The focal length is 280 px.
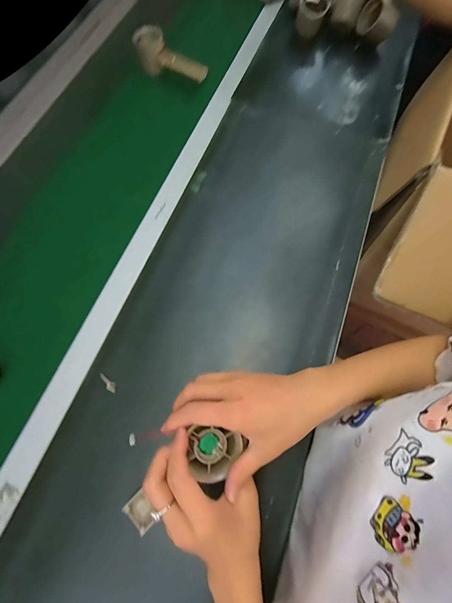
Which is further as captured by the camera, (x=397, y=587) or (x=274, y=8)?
(x=274, y=8)

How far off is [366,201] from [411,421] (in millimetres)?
373

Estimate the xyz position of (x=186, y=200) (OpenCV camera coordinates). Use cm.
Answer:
(-6.5, -16.8, 46.9)

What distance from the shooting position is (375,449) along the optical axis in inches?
8.75

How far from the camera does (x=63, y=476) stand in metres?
0.350

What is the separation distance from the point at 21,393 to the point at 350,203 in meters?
0.656

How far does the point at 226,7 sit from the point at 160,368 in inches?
37.45

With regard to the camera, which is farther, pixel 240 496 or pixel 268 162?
pixel 268 162

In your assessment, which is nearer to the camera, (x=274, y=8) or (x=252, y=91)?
(x=252, y=91)

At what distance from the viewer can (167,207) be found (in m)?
0.466

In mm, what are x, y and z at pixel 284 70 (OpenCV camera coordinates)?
(118, -472, 579)

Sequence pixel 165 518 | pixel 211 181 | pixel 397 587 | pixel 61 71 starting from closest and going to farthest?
pixel 397 587
pixel 165 518
pixel 211 181
pixel 61 71

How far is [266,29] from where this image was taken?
2.014 ft

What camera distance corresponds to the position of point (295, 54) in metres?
0.605

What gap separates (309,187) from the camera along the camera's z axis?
47.9cm

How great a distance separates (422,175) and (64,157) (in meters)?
0.699

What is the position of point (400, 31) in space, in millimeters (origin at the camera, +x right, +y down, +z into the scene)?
(355, -551, 579)

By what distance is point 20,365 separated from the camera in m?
0.528

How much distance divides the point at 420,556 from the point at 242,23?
3.566 feet

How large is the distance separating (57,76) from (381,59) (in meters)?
0.686

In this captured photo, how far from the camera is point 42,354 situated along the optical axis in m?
0.573

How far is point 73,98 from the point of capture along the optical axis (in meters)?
0.618

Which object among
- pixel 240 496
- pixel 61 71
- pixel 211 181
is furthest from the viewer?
pixel 61 71
